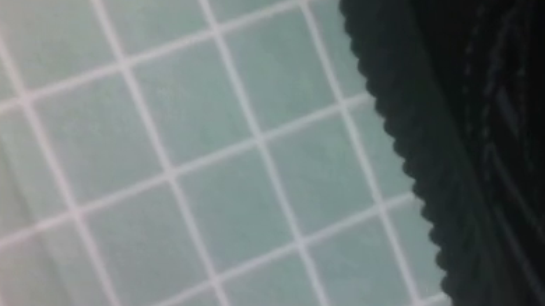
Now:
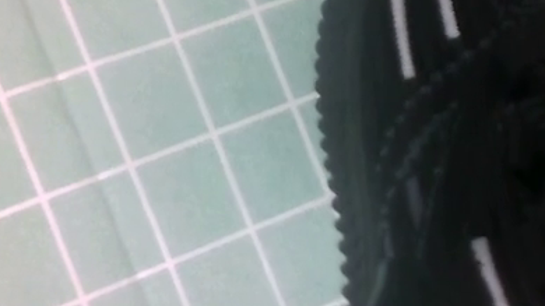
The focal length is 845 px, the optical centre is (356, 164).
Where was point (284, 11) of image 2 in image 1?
[245, 26]
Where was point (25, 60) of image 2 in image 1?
out of view
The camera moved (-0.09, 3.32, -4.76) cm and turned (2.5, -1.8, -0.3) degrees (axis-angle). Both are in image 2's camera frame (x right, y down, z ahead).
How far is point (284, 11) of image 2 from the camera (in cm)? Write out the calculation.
In image 1: (245, 26)
Lens distortion: small
Without the rotation = (245, 26) rotated by (-2.5, 1.8, 0.3) degrees = (273, 64)
Shift in y = 64 - 11 = 53 px
Pixels from centre = 64 - 164 = -100 px
Depth = (focal length * move down - pixels from centre * move ahead) / shift = (845 * 3.32 - (-100) * (-4.76)) / 53 = (2805.4 - 476) / 53 = 2329.4 / 53 = 44.0 cm
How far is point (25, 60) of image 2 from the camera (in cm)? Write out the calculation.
In image 1: out of view, so can't triangulate
Estimated depth: about 40.9 cm
